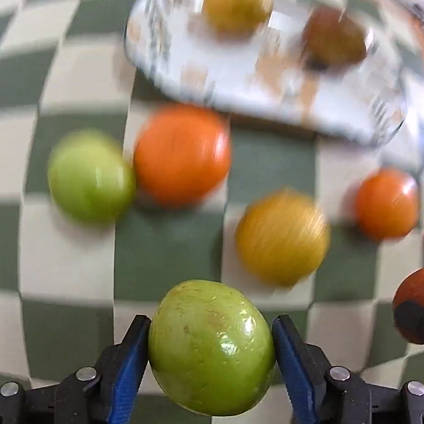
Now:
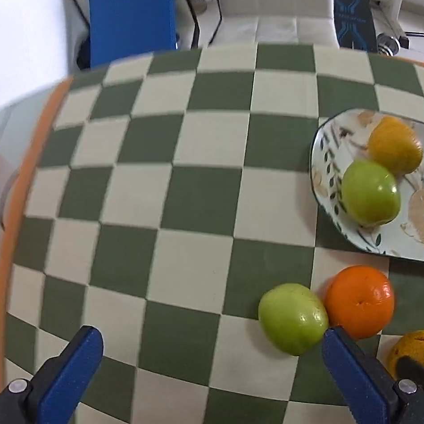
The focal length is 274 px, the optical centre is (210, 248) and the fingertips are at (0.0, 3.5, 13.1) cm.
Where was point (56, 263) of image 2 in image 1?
out of view
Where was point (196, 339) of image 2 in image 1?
out of view
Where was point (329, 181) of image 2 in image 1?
[150, 33]
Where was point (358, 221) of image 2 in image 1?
[182, 67]
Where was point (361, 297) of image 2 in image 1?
[178, 145]
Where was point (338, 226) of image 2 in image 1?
[153, 66]
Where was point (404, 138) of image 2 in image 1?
out of view
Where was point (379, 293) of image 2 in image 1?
[206, 142]
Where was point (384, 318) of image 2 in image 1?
[215, 173]
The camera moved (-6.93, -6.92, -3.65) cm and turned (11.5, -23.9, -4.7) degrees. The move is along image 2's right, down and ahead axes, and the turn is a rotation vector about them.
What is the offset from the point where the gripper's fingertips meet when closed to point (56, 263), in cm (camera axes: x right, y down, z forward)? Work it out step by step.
Same point in image 1: out of view, so can't triangulate
Depth ≈ 31.0 cm
Right of the camera ≈ -19.7 cm
Down from the camera ≈ 1.8 cm
From the fingertips = (right, down, depth) − fingertips = (-19.7, 1.8, 31.0) − (0.0, 3.5, 13.1) = (-19.7, -1.7, 17.9) cm
Between the fingers? no
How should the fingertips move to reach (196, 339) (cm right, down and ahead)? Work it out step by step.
Same point in image 1: out of view, so can't triangulate
Depth ≈ 25.5 cm
Right of the camera ≈ -1.3 cm
Down from the camera ≈ 8.8 cm
From the fingertips = (right, down, depth) − fingertips = (-1.3, 8.8, 25.5) − (0.0, 3.5, 13.1) = (-1.3, 5.3, 12.4) cm
Between the fingers? no
